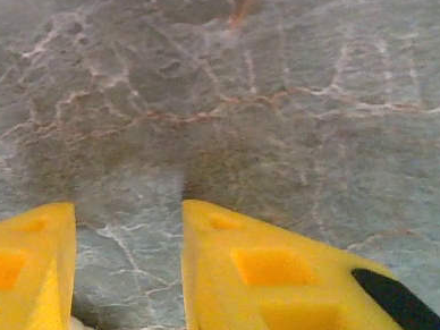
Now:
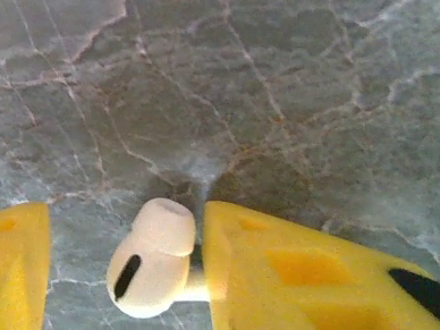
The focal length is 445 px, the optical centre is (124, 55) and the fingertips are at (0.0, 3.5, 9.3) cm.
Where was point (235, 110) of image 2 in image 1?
out of view
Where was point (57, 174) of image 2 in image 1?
out of view
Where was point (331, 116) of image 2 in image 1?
[19, 131]
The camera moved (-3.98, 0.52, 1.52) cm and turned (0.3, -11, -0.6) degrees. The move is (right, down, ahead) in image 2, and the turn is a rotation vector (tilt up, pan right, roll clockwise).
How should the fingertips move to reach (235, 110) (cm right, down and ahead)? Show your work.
Match in image 1: out of view, so can't triangulate
Depth by eye ≈ 8.2 cm
Right of the camera = (x − centre x) × depth / focal length = (235 − 124) × 8.2 / 445 = 2.0 cm
Down from the camera = (y − centre y) × depth / focal length = (110 − 55) × 8.2 / 445 = 1.0 cm
From the fingertips = (right, down, depth) − fingertips = (2.0, 1.0, 8.2) − (0.0, 3.5, 9.3) = (2.0, -2.5, -1.1) cm
If I closed now, would that point be between the fingertips? no
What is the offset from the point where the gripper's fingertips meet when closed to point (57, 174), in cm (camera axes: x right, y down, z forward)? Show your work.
Match in image 1: out of view, so can't triangulate
Depth by eye ≈ 10.1 cm
Right of the camera = (x − centre x) × depth / focal length = (57 − 124) × 10.1 / 445 = -1.5 cm
Down from the camera = (y − centre y) × depth / focal length = (174 − 55) × 10.1 / 445 = 2.7 cm
From the fingertips = (right, down, depth) − fingertips = (-1.5, 2.7, 10.1) − (0.0, 3.5, 9.3) = (-1.5, -0.8, 0.8) cm
If I closed now, would that point be between the fingertips? maybe
